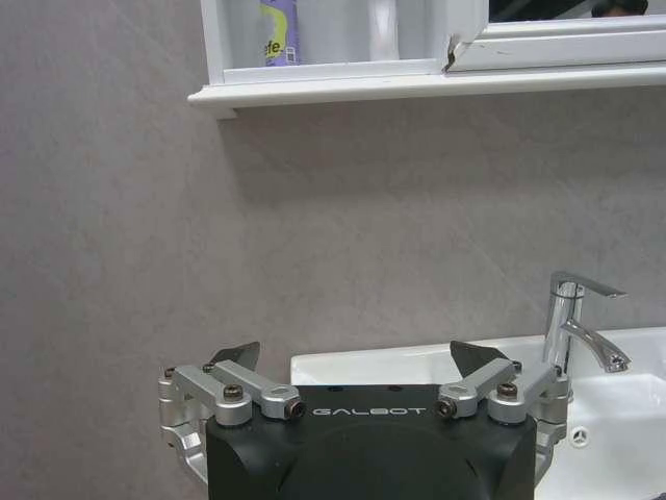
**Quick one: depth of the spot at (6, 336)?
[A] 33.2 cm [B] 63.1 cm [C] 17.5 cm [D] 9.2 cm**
B

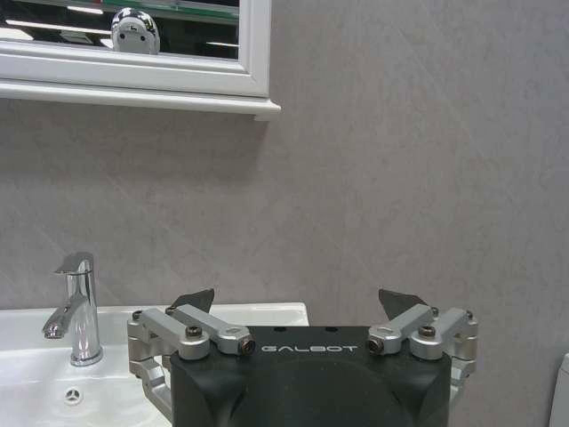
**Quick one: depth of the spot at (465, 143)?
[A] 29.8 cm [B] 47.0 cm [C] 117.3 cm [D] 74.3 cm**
D

